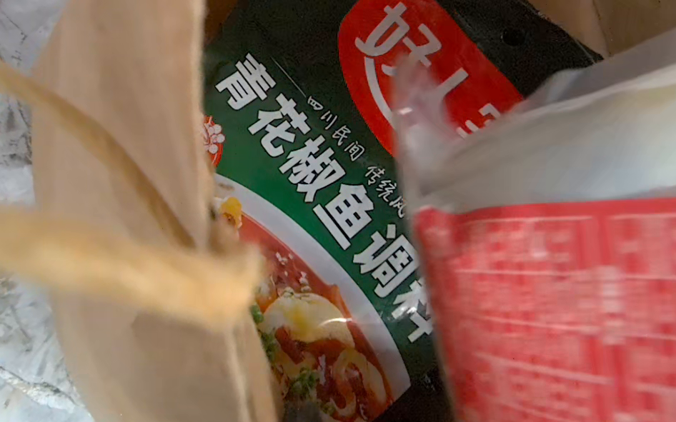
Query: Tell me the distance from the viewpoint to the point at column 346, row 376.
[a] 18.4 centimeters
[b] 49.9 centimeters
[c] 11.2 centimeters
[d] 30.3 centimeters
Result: a
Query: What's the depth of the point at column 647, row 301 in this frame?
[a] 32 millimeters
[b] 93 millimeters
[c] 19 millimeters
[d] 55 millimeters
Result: b
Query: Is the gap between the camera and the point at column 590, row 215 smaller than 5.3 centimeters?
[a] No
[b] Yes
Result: a
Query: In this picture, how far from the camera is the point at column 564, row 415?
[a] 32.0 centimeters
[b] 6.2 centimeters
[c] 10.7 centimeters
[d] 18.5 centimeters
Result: c
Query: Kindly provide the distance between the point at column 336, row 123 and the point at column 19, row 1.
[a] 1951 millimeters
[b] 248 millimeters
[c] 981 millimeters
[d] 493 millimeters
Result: b
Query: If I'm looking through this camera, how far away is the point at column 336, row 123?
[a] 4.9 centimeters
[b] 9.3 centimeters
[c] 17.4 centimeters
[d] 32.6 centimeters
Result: c
